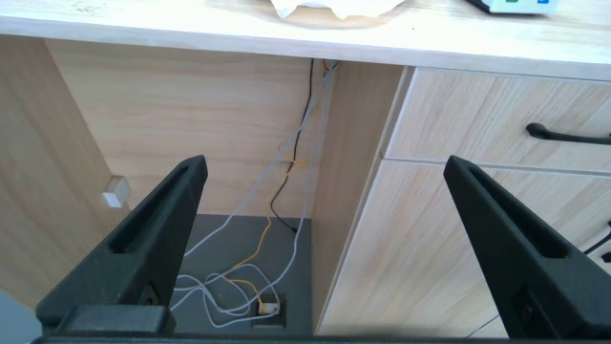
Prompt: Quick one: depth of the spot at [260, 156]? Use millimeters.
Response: 1085 millimeters

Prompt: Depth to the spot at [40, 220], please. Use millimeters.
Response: 841 millimeters

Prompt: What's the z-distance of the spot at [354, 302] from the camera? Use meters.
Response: 0.715 meters

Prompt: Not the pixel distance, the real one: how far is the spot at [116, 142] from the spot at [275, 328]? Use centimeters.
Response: 81.1 centimeters

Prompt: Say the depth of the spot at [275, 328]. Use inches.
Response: 42.0 inches

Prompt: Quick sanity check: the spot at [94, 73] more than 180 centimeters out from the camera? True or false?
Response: false

